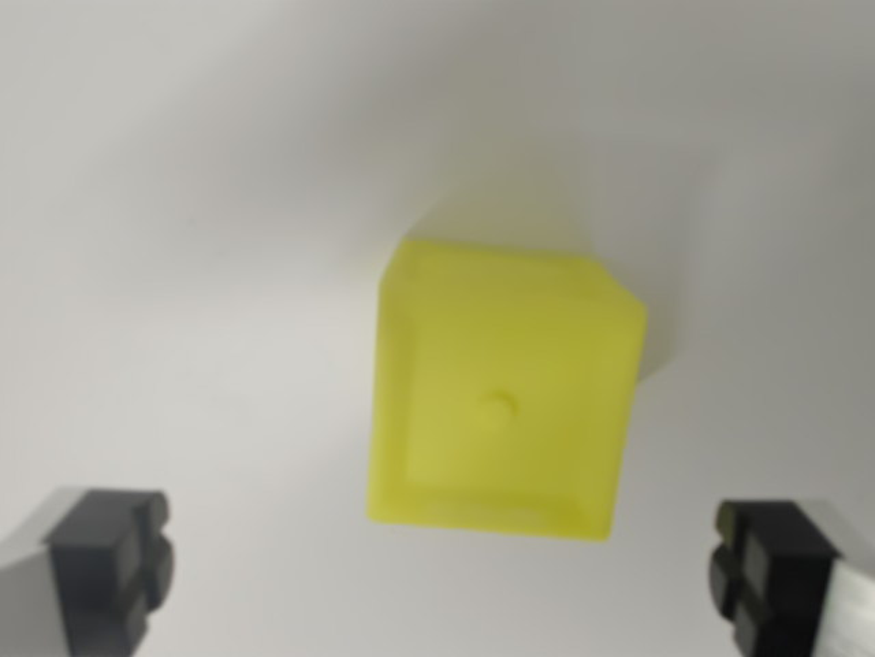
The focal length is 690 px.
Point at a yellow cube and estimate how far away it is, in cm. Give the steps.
Position in the image: (509, 349)
Endpoints: (377, 378), (630, 400)
Span in pixels = √((630 - 377)² + (400 - 378)²) = 254 px
Real span ≈ 5.4 cm
Depth = focal length × real span / span in pixels = 690 × 5.4 / 254 = 14.7 cm
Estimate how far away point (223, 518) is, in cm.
21.4
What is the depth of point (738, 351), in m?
0.198
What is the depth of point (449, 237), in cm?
18.9
